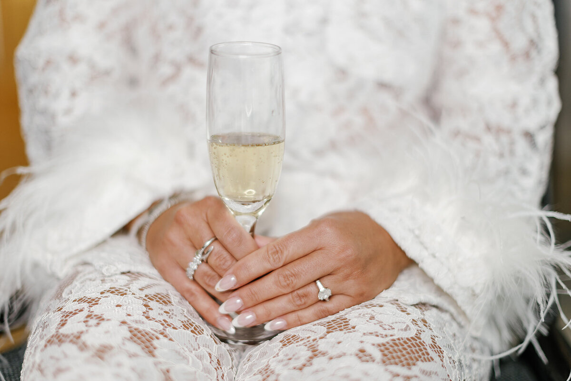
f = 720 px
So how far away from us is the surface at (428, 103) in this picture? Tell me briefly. Somewhere near 72.8 cm.
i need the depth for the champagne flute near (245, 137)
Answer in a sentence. I'd say 50.0 cm.
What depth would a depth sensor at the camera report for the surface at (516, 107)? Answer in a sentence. Its depth is about 66.0 cm.
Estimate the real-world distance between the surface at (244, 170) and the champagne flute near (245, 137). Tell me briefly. Estimated: 2.2 cm.
